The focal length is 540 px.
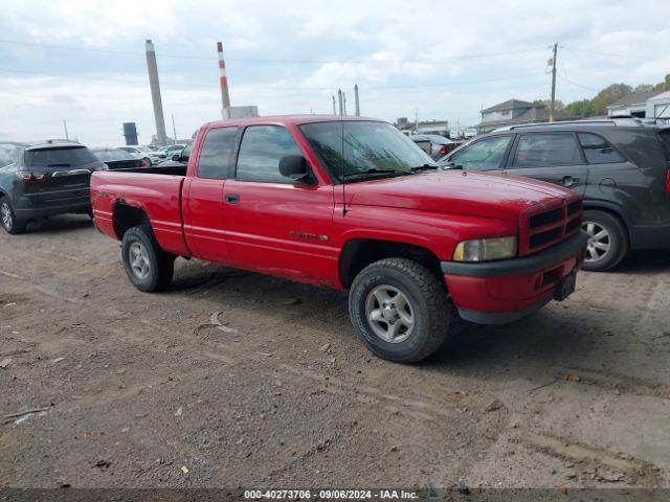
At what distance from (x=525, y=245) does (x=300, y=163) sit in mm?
1812

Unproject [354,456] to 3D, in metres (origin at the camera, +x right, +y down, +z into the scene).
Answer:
(0.11, 1.13, 2.99)

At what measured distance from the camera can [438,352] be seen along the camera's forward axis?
4.25 meters

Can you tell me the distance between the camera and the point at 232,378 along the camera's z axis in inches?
156

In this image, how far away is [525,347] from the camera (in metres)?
4.31

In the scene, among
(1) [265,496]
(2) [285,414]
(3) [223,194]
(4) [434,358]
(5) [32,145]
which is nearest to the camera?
(1) [265,496]

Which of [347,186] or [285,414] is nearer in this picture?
[285,414]

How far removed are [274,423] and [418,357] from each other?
118cm

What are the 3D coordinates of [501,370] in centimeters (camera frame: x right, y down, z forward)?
(121, 87, 395)

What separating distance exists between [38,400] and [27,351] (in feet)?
3.38

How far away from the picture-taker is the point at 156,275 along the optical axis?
601 cm

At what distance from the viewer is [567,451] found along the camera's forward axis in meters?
2.96

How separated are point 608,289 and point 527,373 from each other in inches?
91.0

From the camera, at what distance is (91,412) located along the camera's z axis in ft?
11.7

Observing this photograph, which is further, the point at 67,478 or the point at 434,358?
the point at 434,358

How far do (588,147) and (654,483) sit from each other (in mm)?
4515

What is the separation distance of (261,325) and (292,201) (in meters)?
1.26

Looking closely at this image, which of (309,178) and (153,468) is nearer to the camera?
(153,468)

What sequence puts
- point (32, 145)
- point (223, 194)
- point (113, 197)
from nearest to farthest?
point (223, 194) → point (113, 197) → point (32, 145)

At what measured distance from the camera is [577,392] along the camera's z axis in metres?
3.58

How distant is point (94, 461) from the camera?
302cm

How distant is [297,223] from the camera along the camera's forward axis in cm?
446

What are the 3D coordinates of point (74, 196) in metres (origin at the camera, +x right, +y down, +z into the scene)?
(-4.88, -1.03, 10.21)
